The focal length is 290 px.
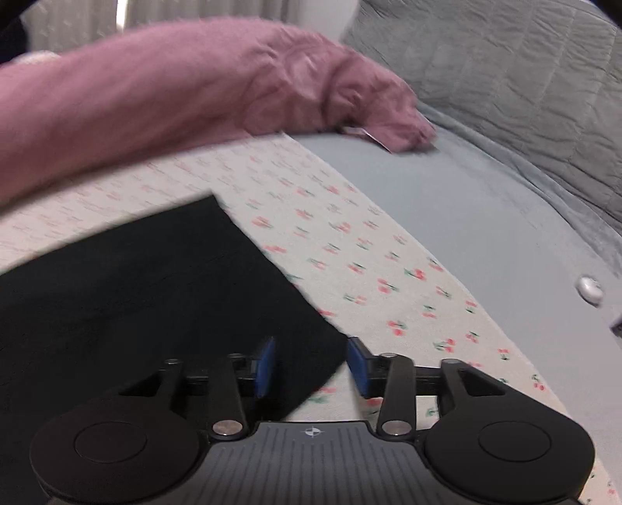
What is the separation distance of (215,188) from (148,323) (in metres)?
0.187

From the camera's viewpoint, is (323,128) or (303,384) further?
(323,128)

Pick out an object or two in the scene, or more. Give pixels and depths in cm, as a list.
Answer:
- grey quilted headboard [505,78]: 51.4 cm
- cherry-print sheet [350,249]: 25.2 cm

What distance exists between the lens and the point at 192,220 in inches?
9.78

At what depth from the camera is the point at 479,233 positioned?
0.316 m

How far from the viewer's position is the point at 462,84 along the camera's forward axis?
2.072ft

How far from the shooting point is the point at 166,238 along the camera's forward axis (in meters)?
0.224

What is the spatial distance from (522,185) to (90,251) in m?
0.752

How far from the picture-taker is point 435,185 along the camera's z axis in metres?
0.396

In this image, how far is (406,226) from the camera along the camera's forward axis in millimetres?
295

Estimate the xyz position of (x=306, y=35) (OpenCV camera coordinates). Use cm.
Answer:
(-2.0, -48.9, 44.5)

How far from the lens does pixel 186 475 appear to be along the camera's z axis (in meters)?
0.037

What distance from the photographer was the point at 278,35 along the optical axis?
0.406 meters

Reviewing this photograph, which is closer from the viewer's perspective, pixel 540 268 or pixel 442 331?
pixel 442 331

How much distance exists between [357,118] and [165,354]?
50.7 cm

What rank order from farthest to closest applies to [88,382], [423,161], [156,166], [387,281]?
[423,161] → [156,166] → [387,281] → [88,382]

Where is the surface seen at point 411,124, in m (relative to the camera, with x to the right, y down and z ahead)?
(0.176, -0.274, 0.463)

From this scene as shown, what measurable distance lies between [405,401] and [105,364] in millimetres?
170
